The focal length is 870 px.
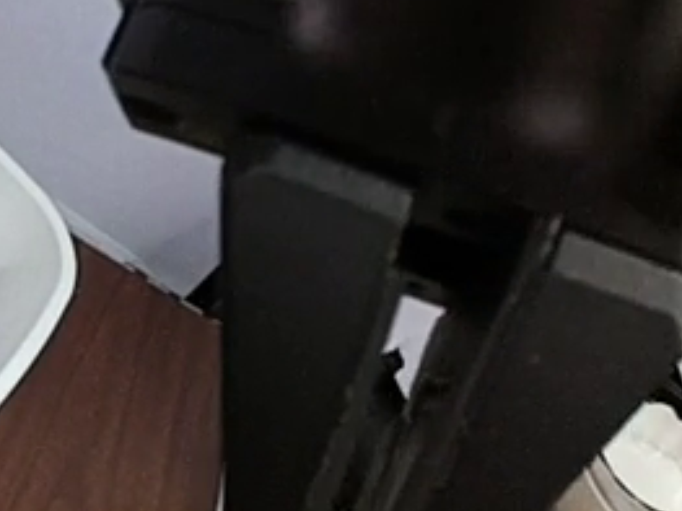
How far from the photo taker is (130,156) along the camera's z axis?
60.3cm

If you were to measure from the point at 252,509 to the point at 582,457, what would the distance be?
0.037m

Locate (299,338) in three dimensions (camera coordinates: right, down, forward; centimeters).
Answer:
(-0.4, 0.9, 9.0)

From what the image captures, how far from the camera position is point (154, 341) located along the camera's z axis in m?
0.548

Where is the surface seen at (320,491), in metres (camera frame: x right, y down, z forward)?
(-0.002, 0.026, 0.094)

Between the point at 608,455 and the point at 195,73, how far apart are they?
27.47 inches

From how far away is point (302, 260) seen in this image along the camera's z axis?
0.292 feet

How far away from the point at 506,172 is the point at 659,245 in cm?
1.9

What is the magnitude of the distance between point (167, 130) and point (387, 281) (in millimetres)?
33

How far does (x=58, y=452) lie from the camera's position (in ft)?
1.435

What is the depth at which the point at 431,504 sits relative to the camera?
0.092 meters

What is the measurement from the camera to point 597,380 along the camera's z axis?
9.0cm

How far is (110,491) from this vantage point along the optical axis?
447 millimetres

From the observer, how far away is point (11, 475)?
40.8cm

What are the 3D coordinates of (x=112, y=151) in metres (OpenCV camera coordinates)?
(-0.161, -0.074, 0.600)

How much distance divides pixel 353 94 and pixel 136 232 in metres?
0.571

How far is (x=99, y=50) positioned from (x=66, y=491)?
289 mm

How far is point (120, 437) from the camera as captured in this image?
0.475 meters
